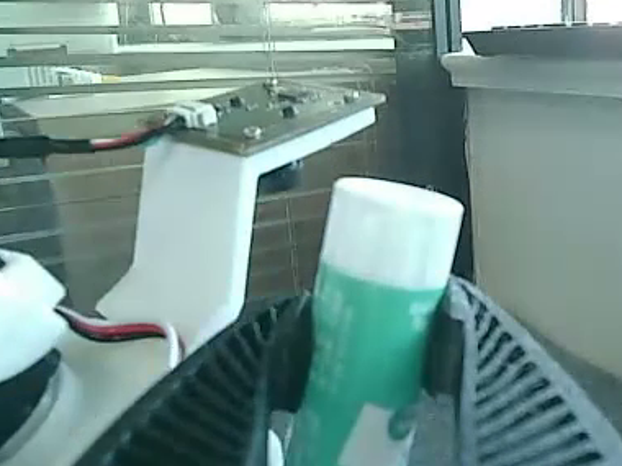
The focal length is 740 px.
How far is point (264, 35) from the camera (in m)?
0.659
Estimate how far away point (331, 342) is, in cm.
11.6
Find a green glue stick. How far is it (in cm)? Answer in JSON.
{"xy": [388, 247], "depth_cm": 11.3}
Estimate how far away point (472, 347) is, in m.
0.107
